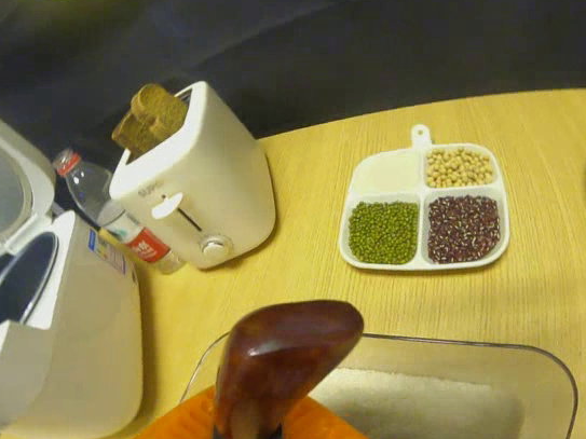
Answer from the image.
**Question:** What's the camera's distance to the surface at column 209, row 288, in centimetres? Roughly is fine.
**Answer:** Estimated at 39 centimetres.

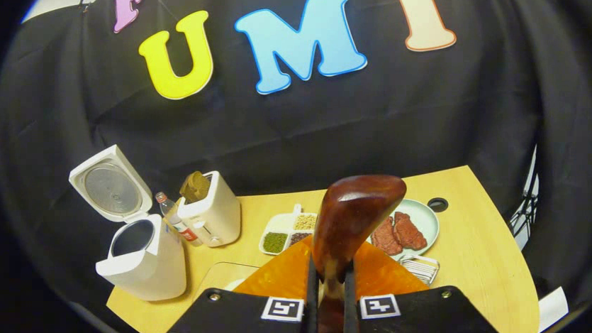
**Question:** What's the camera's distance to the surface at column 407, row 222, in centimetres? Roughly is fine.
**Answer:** Estimated at 46 centimetres.

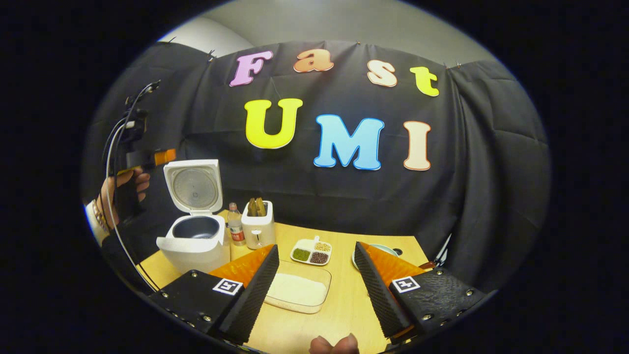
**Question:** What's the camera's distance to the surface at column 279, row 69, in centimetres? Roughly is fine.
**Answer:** Estimated at 67 centimetres.

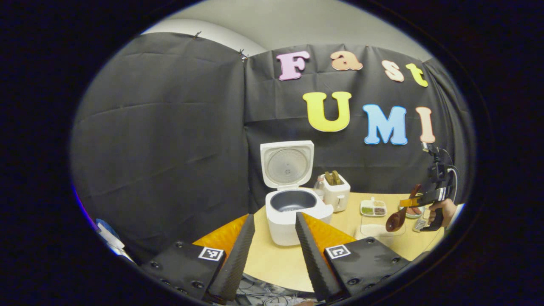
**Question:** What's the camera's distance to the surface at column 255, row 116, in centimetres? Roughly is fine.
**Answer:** Estimated at 119 centimetres.

